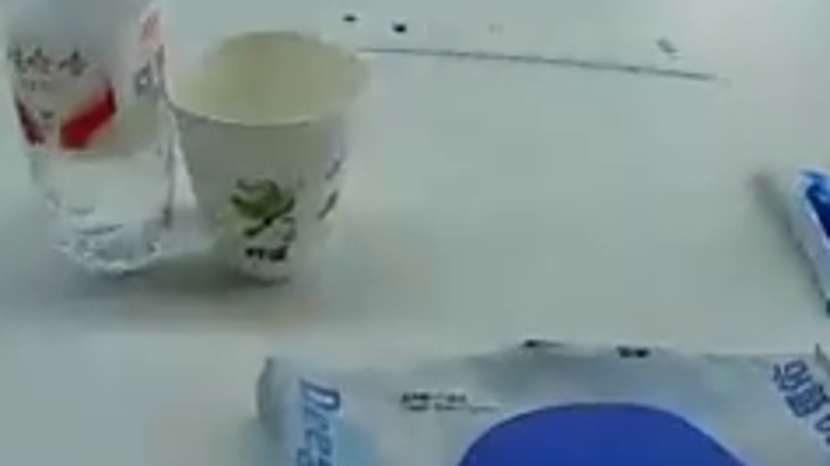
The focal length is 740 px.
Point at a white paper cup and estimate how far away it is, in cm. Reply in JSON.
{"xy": [267, 96], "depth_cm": 28.0}
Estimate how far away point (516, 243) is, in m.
0.330
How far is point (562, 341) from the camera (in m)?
0.291
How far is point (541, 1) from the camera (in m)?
0.537
